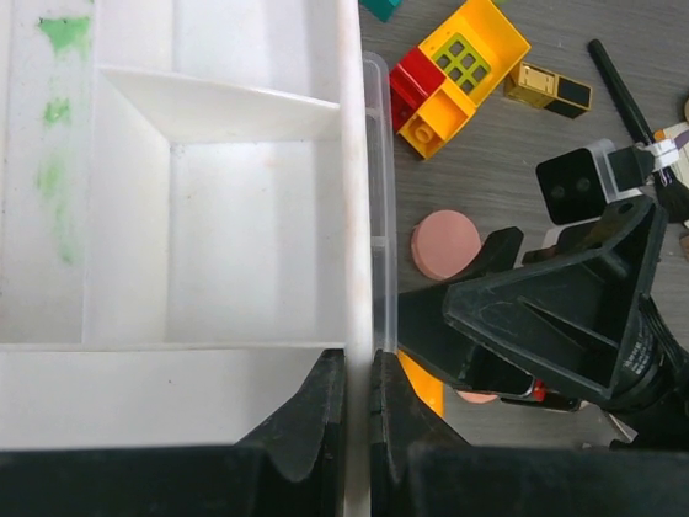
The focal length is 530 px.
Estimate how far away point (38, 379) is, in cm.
18.9
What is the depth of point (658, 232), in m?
0.242
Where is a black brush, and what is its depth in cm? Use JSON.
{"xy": [677, 197], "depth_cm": 50.0}
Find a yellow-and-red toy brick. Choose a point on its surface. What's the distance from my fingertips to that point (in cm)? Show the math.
Where the fingertips would meet: at (355, 362), depth ≈ 14.9 cm
Yellow-and-red toy brick: at (474, 48), depth ≈ 45.7 cm
Ahead = object depth - fingertip depth = 45.7 - 14.9 = 30.8 cm
Right of the fingertips ≈ 9.7 cm
Down from the fingertips ≈ -23.4 cm
Straight-line distance = √(ahead² + right² + down²) = √(30.8² + 9.7² + (-23.4)²) = 39.9 cm
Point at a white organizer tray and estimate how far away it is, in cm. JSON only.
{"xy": [108, 245], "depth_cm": 19.1}
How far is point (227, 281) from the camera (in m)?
0.207
